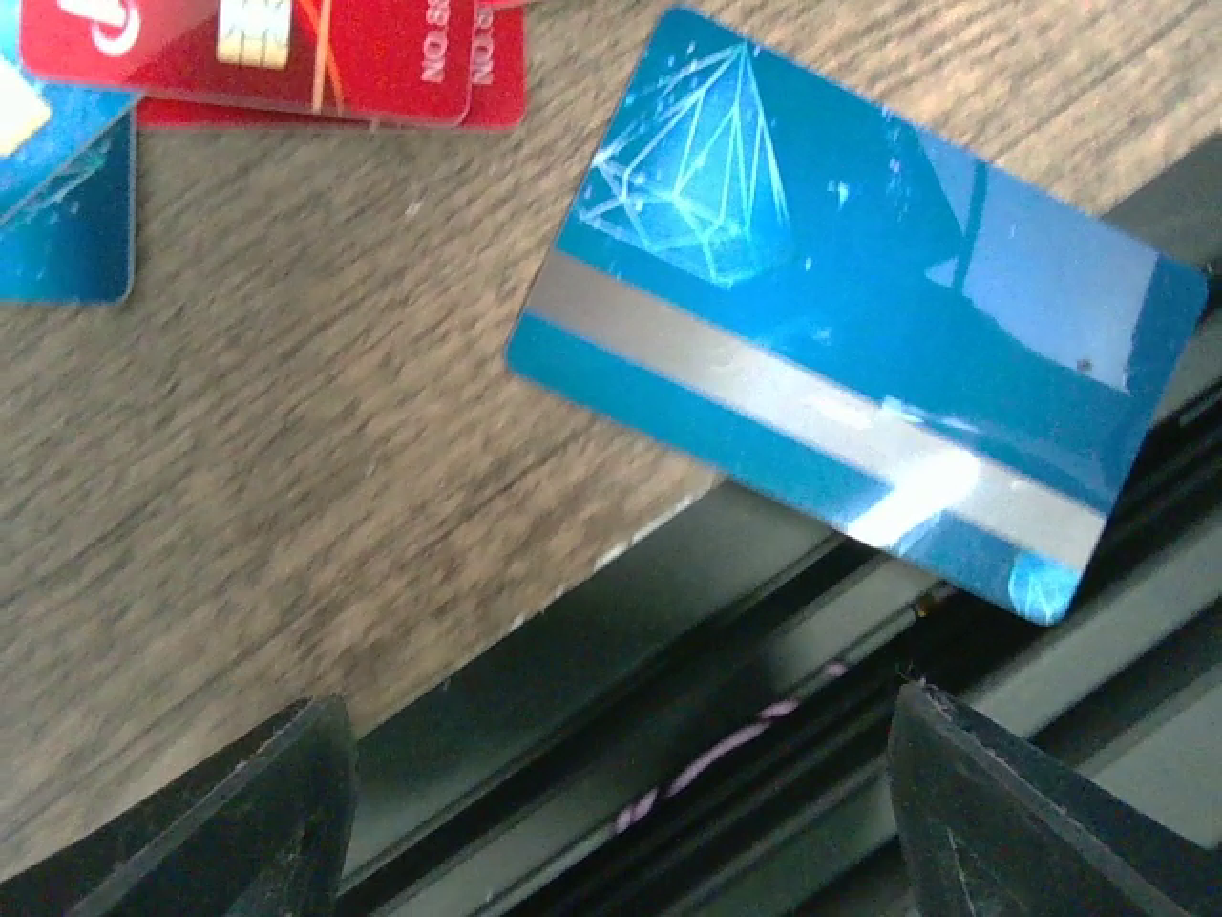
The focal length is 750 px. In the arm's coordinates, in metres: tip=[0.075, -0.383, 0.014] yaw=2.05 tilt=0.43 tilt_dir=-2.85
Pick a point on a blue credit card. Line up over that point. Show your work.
Blue credit card: at (791, 285)
Spot straight below the gripper: (616, 705)
Error right in the picture ~ 0.025 m
Error up in the picture ~ 0.058 m
Picture right, in the arm's axes = (cos(yaw), sin(yaw)) = (cos(2.05), sin(2.05)) = (-0.461, 0.887)
Picture up, in the arm's axes = (-sin(yaw), cos(yaw)) = (-0.887, -0.461)
Move = error right * picture right + error up * picture up = 0.025 * (-0.461, 0.887) + 0.058 * (-0.887, -0.461) = (-0.063, -0.005) m
Goal = tip + move = (0.075, -0.383) + (-0.063, -0.005) = (0.012, -0.388) m
Length of the move = sqrt((-0.063)**2 + (-0.005)**2) = 0.063 m
Lined up before the move (within 0.02 m)? 0.063 >= 0.02, so no
